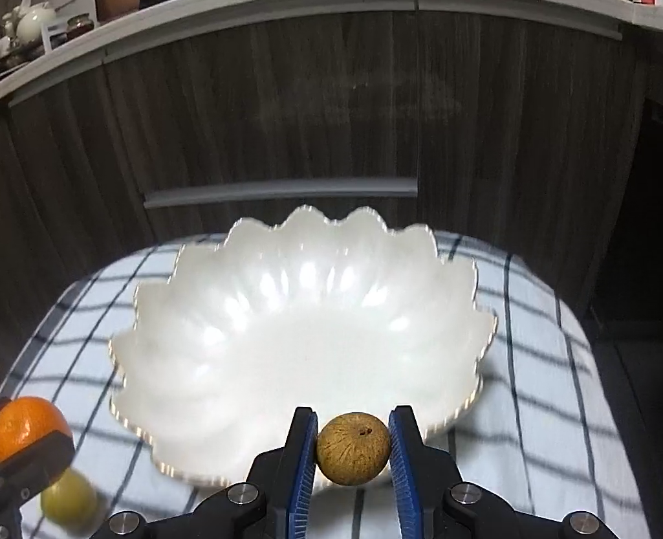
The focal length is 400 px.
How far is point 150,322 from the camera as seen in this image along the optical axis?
1.018 feet

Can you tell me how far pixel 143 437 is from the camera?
0.695 ft

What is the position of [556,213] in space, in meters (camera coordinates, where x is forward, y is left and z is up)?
(0.686, -0.435, 0.120)

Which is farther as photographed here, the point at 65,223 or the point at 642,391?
the point at 65,223

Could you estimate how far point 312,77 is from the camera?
2.035ft

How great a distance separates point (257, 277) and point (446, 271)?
0.592ft

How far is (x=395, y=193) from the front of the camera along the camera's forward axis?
0.73 metres

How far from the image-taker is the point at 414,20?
1.756 ft

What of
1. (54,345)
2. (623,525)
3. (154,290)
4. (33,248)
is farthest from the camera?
(33,248)

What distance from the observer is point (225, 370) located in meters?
0.32

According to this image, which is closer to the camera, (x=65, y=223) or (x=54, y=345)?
(x=54, y=345)

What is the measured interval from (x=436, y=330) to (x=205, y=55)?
0.61m

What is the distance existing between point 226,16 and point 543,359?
67.6cm

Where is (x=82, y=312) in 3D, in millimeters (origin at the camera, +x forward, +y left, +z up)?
(406, 297, -44)

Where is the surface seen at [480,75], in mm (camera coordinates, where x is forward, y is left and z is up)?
(569, -237, 326)

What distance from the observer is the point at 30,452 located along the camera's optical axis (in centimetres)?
11.1

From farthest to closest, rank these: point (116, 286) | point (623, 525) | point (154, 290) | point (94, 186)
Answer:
point (94, 186) → point (116, 286) → point (154, 290) → point (623, 525)

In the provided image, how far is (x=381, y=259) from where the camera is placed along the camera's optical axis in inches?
14.36

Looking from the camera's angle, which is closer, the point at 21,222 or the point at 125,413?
the point at 125,413

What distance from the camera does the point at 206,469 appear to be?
223 millimetres

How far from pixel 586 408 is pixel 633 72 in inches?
24.14

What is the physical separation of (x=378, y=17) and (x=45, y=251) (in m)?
1.00

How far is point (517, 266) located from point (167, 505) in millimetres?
394
